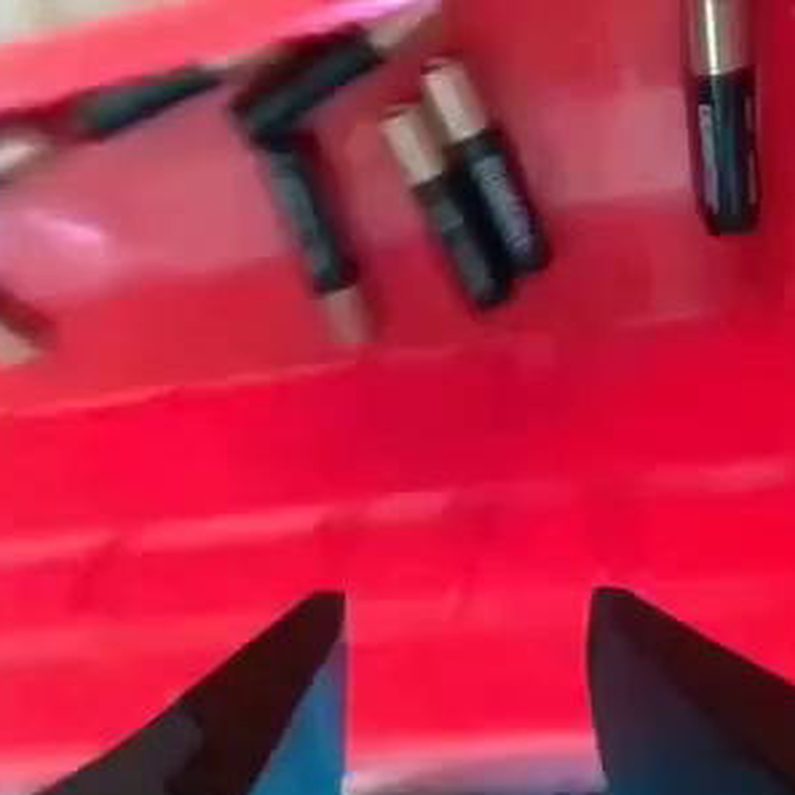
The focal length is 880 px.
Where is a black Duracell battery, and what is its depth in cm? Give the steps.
Pixel: (724, 70)
Edges: (690, 118), (754, 114)
Apparent span = √((754 - 690)² + (118 - 114)²) = 64 px
Real span ≈ 1.1 cm
Depth = focal length · real span / apparent span = 880 · 1.1 / 64 = 15.1 cm
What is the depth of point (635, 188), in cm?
16.3
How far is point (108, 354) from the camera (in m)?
0.195
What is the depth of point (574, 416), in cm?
16.2
